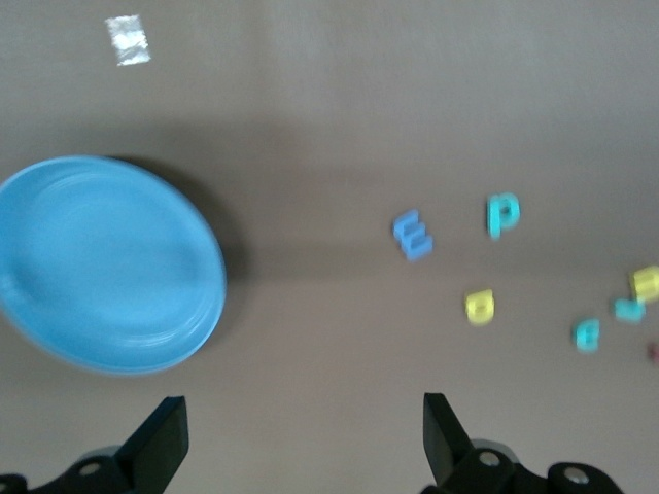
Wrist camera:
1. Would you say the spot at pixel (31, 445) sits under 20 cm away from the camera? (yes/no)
no
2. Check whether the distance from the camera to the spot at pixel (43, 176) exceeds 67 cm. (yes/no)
no
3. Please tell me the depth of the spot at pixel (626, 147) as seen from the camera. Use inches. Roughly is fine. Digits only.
12
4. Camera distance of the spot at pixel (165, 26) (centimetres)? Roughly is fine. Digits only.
28
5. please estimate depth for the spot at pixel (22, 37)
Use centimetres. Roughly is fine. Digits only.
29
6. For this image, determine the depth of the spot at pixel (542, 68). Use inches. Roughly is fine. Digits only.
12
